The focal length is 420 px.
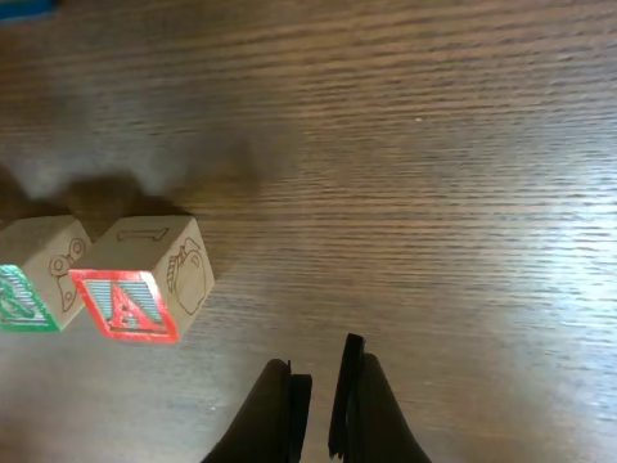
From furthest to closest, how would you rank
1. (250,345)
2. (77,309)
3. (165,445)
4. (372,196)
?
(165,445) → (250,345) → (77,309) → (372,196)

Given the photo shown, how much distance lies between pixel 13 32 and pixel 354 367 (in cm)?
13.2

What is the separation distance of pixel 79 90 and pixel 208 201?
5.1 cm

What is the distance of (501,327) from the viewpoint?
0.469ft

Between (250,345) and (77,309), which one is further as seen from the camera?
(250,345)

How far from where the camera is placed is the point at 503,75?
0.101m

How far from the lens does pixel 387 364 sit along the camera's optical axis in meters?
0.163

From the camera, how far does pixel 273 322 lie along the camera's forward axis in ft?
0.534

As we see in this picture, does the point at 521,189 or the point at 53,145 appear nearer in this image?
the point at 521,189

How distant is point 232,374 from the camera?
0.187 meters

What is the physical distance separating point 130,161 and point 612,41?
13.3cm

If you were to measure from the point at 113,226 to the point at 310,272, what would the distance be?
7.0 centimetres

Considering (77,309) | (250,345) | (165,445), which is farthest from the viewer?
(165,445)

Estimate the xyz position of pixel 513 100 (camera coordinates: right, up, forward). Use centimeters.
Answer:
(5.0, 3.2, 10.4)

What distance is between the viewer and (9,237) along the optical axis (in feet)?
0.478

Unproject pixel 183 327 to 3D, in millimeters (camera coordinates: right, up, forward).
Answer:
(-41, -31, 134)

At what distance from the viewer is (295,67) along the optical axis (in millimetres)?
109

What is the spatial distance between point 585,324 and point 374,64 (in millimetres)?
106

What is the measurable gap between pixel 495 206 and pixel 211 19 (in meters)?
0.092

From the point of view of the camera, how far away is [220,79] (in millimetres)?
114

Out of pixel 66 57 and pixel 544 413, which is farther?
pixel 544 413

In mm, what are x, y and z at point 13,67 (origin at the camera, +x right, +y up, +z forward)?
(-90, 50, 124)

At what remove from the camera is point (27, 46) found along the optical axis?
11.9cm
